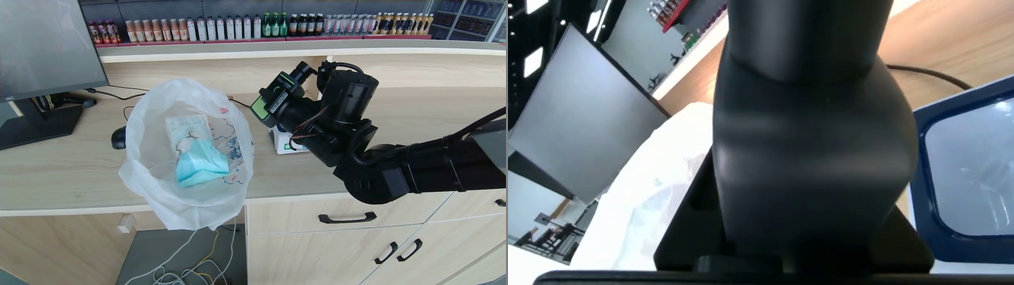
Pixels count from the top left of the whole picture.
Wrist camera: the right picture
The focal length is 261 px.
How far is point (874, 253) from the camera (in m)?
0.070
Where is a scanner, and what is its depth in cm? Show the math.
Location: (975, 174)
Edges: (962, 93), (962, 261)
Size in the image = 261 − 93 = 168 px
True size ≈ 9.7 cm
Depth = focal length × true size ÷ size in the image = 261 × 9.7 ÷ 168 = 15.1 cm
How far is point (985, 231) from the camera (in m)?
0.125
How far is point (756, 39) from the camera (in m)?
0.050
